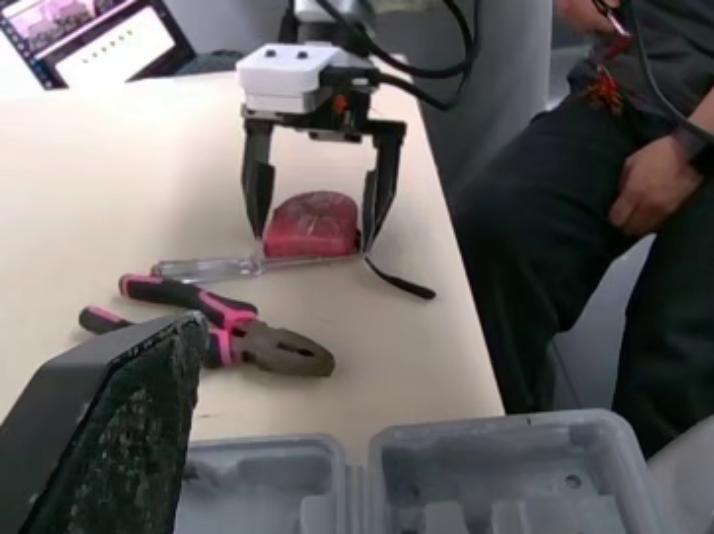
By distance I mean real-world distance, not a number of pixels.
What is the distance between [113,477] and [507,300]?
804 mm

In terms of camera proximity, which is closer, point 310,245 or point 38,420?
point 38,420

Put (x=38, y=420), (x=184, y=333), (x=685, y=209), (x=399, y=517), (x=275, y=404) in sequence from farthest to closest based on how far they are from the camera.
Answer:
(x=685, y=209) > (x=275, y=404) > (x=399, y=517) > (x=184, y=333) > (x=38, y=420)

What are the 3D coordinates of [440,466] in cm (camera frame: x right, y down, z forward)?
(3.7, 8.7, 33.8)

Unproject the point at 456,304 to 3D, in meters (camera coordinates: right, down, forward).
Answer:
(0.057, 0.022, 0.439)

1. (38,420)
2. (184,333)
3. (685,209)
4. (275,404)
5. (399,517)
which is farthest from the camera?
(685,209)

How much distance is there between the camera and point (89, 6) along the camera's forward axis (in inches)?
38.95

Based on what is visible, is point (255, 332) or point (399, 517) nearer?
point (399, 517)

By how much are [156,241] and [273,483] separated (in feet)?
0.751

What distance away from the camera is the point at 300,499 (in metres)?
0.334

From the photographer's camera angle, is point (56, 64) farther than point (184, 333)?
Yes

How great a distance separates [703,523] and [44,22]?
2.857 feet

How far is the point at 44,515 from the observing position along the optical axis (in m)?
0.062

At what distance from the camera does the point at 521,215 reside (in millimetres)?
868

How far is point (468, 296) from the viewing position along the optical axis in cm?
44.5

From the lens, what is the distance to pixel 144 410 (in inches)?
3.24

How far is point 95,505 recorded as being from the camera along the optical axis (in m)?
0.070

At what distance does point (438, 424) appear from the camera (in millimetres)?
343

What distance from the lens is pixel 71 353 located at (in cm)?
8.1

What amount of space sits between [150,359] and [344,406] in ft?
1.014

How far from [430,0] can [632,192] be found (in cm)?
47.7

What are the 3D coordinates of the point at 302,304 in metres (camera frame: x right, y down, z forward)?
(-0.030, 0.023, 0.454)

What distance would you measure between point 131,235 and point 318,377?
0.194 m
